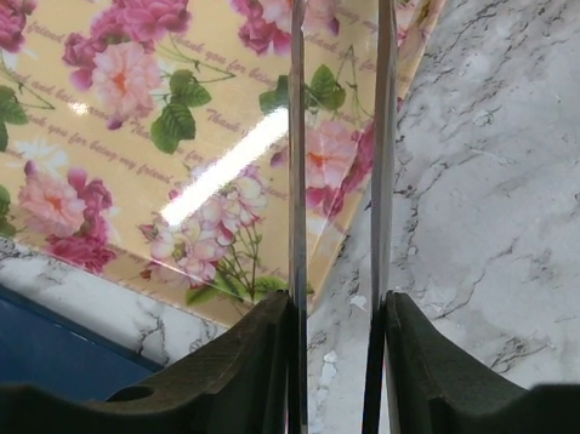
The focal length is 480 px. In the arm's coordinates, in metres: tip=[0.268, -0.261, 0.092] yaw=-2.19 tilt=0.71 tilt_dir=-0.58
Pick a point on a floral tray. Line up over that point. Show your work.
Floral tray: pixel (129, 68)
Where the gripper would land: (351, 256)
Gap right in the picture ≈ -0.097 m
Gap up in the picture ≈ 0.084 m
Picture right, in the arm's axes = (cos(yaw), sin(yaw)) = (cos(-2.19), sin(-2.19)) = (-0.580, -0.814)
Picture up, in the arm's axes = (-sin(yaw), cos(yaw)) = (0.814, -0.580)
Move = gap right × picture right + gap up × picture up = -0.097 × (-0.580, -0.814) + 0.084 × (0.814, -0.580) = (0.125, 0.030) m
Goal = tip + move = (0.268, -0.261) + (0.125, 0.030) = (0.393, -0.231) m
Length of the move = √(0.125² + 0.030²) = 0.129 m
Already lined up (within 0.02 m)? 0.129 ≥ 0.02, so no
